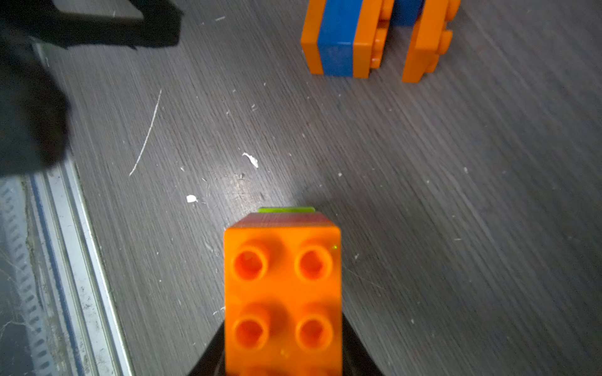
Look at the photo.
**Question:** Give the vertical distance between the gripper's pointing direction and the orange-and-blue assembly at pixel (x=374, y=38) in the hand-mounted camera view. In millimeters, please. No need to be exact. Format: JSON Use signs: + is up.
**Answer:** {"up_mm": 104}

**Question:** Tool tip moves 42 mm along its heading. Still short of the metal rail at pixel (x=65, y=259) afterwards? Format: JSON
**Answer:** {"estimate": true}

**Question:** Relative to the gripper, how far over to the left or right is the metal rail at pixel (x=65, y=259)? In millimeters, please. No need to be exact. Format: JSON Count right as positive.
**Answer:** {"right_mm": -239}

**Question:** Advance the TCP 40 mm along its approach direction: would it remain short of the orange-and-blue assembly at pixel (x=374, y=38)? Format: JSON
**Answer:** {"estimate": true}

**Question:** Looking at the image, is the orange-and-blue assembly at pixel (x=374, y=38) situated on the gripper's left or right? Format: JSON
**Answer:** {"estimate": "right"}

